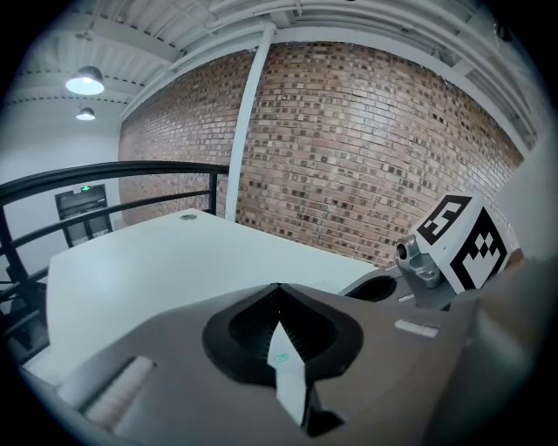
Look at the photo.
brick wall (x, y) ... <366, 148>
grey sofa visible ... N
the surface at <362, 143> depth value ... 792 mm
the surface at <261, 158> camera depth ... 1062 mm
